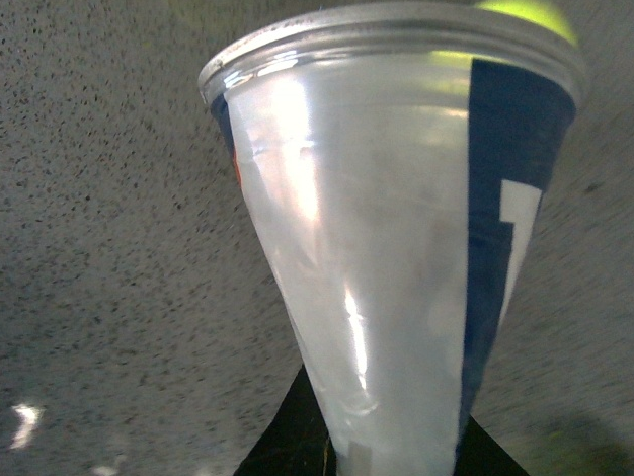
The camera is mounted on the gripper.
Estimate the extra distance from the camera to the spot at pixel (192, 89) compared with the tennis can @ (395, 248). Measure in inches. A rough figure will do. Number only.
6
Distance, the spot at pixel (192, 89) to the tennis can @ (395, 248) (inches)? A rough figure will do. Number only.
8
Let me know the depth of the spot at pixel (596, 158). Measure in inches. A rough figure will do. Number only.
9
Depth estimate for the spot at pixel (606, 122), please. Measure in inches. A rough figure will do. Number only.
9
